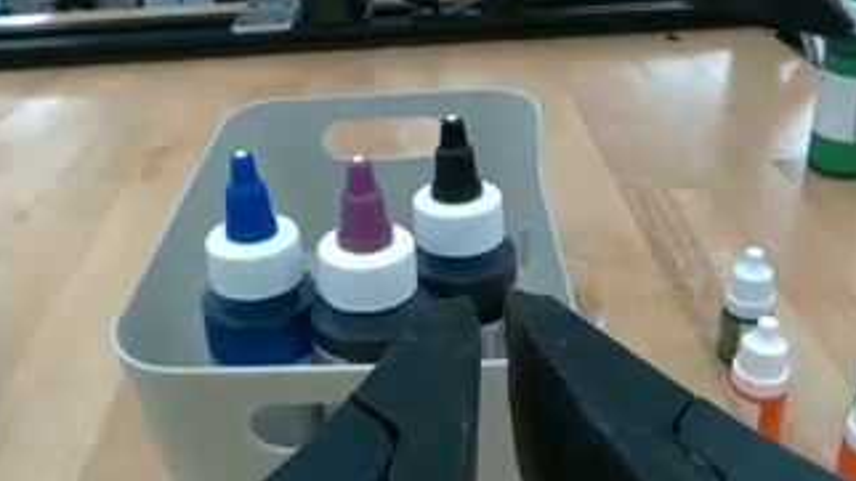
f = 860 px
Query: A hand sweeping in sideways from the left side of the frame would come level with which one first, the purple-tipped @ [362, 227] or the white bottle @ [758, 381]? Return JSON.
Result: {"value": "the purple-tipped"}
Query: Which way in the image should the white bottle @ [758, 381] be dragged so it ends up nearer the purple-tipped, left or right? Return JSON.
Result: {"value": "left"}
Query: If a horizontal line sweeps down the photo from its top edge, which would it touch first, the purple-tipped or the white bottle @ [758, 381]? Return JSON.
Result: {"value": "the purple-tipped"}
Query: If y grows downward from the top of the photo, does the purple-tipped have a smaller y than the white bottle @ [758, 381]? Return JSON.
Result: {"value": "yes"}
